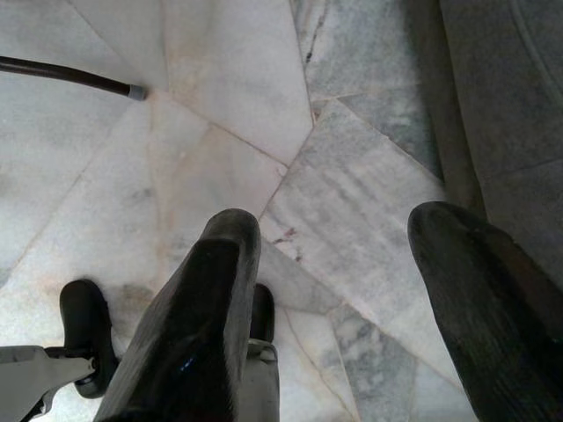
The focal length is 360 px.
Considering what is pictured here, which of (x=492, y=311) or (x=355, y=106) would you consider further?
(x=355, y=106)

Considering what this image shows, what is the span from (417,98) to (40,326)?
0.801 metres

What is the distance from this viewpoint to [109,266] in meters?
0.629

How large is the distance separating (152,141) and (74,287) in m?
0.288

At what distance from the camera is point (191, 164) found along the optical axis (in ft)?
2.139

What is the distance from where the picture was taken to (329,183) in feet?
2.157

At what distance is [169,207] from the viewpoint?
2.112 feet

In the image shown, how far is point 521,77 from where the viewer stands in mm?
345

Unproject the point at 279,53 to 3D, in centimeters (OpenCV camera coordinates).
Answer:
(-0.8, -29.5, 67.4)

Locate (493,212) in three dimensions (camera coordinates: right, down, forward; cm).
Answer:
(25.4, 0.6, 43.0)

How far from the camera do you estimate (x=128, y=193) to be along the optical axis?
0.642 metres

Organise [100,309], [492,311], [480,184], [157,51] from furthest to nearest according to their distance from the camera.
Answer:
[157,51] > [100,309] > [480,184] > [492,311]

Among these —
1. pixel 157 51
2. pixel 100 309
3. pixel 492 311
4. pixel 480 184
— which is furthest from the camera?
pixel 157 51

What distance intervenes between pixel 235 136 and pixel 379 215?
30.5cm

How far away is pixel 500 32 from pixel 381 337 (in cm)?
50.3

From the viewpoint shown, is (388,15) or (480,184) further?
(388,15)

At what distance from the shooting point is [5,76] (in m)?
0.651

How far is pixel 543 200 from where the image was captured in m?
0.350

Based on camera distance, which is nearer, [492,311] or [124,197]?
[492,311]

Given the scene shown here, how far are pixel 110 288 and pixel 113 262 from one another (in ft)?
0.152

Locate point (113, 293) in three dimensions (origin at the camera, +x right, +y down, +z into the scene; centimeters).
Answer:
(-30.2, 15.2, 62.5)

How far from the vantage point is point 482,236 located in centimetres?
7.5

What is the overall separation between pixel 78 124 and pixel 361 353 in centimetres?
66.6
